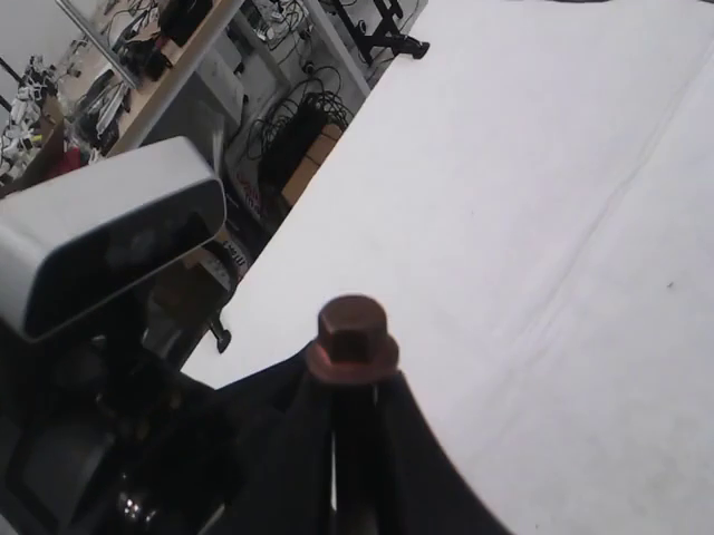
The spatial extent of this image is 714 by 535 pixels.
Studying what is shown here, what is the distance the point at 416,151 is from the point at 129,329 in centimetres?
46.0

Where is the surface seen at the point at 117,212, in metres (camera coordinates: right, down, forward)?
(-0.064, -0.008, 0.147)

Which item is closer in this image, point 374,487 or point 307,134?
point 374,487

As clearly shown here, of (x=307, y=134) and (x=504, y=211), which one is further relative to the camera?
(x=307, y=134)

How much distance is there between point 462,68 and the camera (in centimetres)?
63.3

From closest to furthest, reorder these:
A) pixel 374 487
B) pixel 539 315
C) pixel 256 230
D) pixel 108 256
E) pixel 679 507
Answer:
pixel 374 487
pixel 108 256
pixel 679 507
pixel 539 315
pixel 256 230

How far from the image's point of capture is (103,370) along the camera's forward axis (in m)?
0.18

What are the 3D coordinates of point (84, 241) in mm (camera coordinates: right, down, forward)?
(-70, -1, 142)

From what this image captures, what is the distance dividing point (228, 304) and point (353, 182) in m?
0.20

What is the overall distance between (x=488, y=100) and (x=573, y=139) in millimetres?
120

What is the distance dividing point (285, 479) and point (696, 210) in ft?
1.28

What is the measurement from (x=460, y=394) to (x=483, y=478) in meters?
0.06

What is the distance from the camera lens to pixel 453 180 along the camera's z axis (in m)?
0.55

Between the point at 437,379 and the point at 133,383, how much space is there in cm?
29.4

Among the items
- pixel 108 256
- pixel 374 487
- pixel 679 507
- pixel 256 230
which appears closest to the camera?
pixel 374 487

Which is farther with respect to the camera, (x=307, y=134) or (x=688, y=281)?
(x=307, y=134)

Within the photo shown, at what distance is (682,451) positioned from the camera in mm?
310

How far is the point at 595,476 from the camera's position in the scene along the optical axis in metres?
0.33

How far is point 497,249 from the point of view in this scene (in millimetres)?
470

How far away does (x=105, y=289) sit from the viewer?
6.17 inches

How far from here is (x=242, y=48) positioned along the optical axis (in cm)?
239.8

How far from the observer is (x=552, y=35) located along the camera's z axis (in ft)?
1.88

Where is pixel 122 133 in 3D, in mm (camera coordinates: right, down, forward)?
(-537, -250, 1264)
